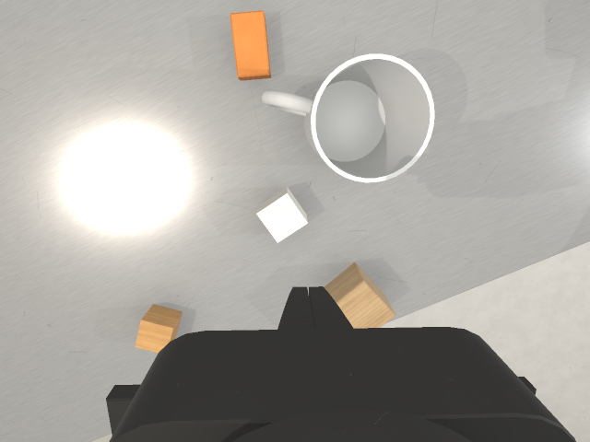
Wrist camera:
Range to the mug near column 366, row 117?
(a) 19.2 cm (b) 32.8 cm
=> b
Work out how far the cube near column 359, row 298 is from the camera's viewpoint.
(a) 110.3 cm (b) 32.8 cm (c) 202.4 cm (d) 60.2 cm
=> b
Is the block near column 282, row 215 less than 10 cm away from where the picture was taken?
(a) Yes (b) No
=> b
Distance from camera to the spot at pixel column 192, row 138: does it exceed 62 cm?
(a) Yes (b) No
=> b
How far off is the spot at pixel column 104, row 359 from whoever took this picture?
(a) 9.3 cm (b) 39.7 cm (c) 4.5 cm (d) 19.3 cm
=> b
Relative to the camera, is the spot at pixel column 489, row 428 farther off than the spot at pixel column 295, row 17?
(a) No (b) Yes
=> a
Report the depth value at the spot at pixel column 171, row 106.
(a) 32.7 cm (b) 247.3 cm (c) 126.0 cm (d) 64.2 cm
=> a
